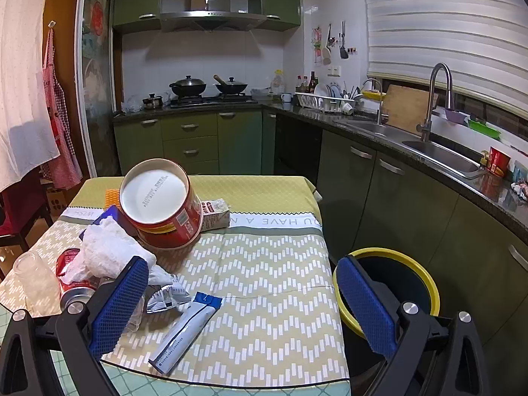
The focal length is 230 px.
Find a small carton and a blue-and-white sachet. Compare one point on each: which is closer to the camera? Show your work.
Small carton: pixel (215, 213), depth ~ 43.1 cm
Blue-and-white sachet: pixel (185, 328), depth ~ 22.7 cm
Comparison: 22.7 < 43.1
Closer to the camera: blue-and-white sachet
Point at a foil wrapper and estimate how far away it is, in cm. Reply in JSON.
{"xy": [166, 298], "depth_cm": 24.9}
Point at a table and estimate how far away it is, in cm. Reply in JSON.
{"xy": [260, 286], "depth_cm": 31.3}
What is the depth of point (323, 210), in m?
1.277
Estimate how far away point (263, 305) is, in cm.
28.2
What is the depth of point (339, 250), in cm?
115.3
